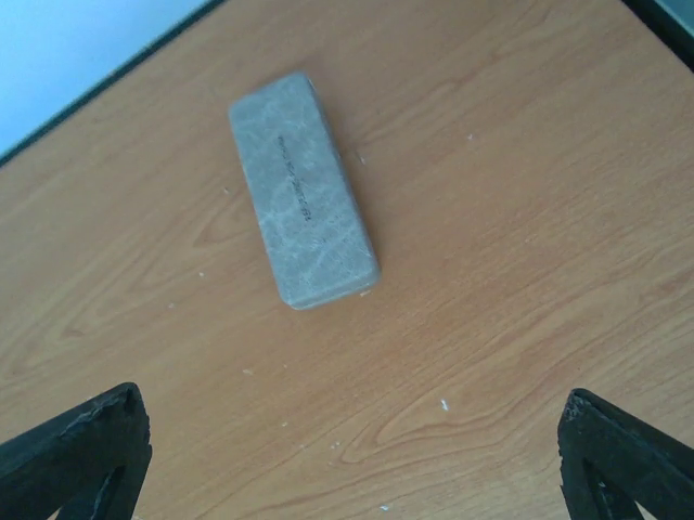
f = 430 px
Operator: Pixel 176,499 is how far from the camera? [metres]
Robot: Pixel 176,499 sits about 0.304 m away.
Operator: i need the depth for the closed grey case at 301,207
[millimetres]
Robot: 281 mm or so.
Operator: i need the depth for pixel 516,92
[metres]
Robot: Approximately 0.293 m.
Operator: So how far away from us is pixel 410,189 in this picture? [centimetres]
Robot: 30.1 cm.
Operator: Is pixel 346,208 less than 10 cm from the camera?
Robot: No
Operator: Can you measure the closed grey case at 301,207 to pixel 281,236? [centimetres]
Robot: approx 2.4 cm
